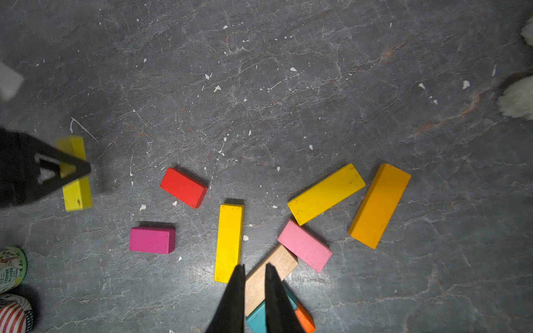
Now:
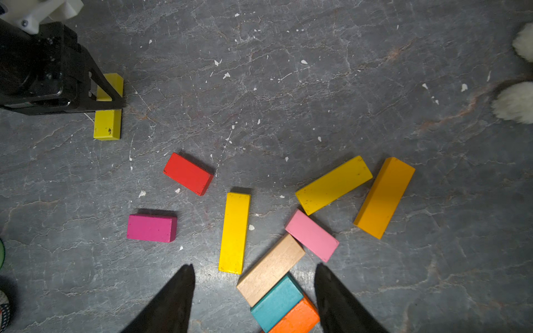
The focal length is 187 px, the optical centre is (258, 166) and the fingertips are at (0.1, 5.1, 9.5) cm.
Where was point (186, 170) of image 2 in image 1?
[180, 184]
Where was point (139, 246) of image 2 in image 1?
[142, 257]
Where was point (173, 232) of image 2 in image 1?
[171, 244]
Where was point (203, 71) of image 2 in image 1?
[195, 85]
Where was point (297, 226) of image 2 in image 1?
[289, 237]
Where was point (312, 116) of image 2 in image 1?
[303, 124]
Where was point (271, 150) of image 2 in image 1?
[263, 160]
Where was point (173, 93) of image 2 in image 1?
[167, 109]
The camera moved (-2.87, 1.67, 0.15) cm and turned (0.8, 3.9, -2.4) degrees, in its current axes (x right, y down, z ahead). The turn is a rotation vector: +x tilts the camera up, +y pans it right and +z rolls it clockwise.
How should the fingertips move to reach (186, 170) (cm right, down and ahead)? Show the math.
Same point in image 1: (180, 184)
Lens distortion: small
Without the rotation = (180, 184) rotated by (-0.8, -3.9, 2.4) degrees = (164, 184)
Parallax in x = 164 − 186 = -22 px
Pixels from centre = 164 − 258 = -94 px
Depth = (focal length × move right − pixels from centre × move ahead) / parallax = (187 × (-2.87) − (-94) × 0.15) / (-22) = (-536.69 − (-14.1)) / (-22) = -522.59 / (-22) = 23.8 cm
Right of the camera = (x − centre x) × depth / focal length = (186 − 258) × 23.8 / 187 = -9.2 cm
Down from the camera = (y − centre y) × depth / focal length = (170 − 166) × 23.8 / 187 = 0.5 cm
From the fingertips = (right, down, depth) − fingertips = (-9.2, 0.5, 23.8) − (0.1, 5.1, 9.5) = (-9.3, -4.6, 14.3) cm
If I closed now, would that point be between the fingertips? no
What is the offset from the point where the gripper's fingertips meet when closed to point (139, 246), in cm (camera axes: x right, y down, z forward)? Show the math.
Same point in image 1: (142, 257)
Lens distortion: small
Without the rotation = (142, 257) rotated by (-0.8, -3.9, 2.4) degrees = (119, 259)
Parallax in x = 119 − 139 = -20 px
Pixels from centre = 119 − 258 = -139 px
Depth = (focal length × move right − pixels from centre × move ahead) / parallax = (187 × (-2.87) − (-139) × 0.15) / (-20) = (-536.69 − (-20.85)) / (-20) = -515.84 / (-20) = 25.8 cm
Right of the camera ≈ -16.3 cm
Down from the camera ≈ 10.3 cm
From the fingertips = (right, down, depth) − fingertips = (-16.3, 10.3, 25.8) − (0.1, 5.1, 9.5) = (-16.4, 5.2, 16.3) cm
If I closed now, would that point be between the fingertips? no
